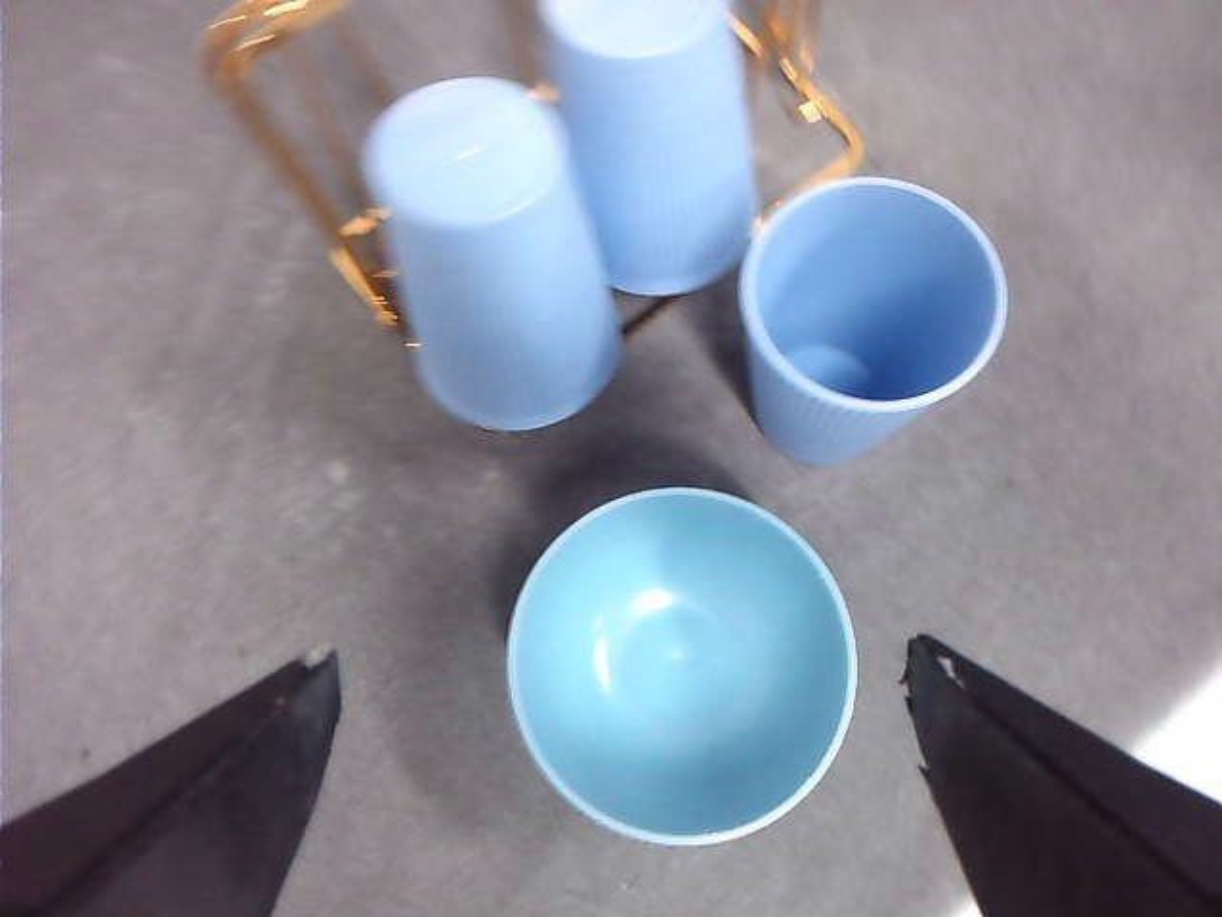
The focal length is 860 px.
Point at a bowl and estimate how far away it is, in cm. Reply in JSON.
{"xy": [684, 654], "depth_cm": 35.0}
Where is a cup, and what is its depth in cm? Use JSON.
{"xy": [493, 247], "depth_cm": 25.9}
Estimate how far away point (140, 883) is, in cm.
8.0
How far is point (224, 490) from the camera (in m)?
0.389
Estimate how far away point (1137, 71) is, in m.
0.432
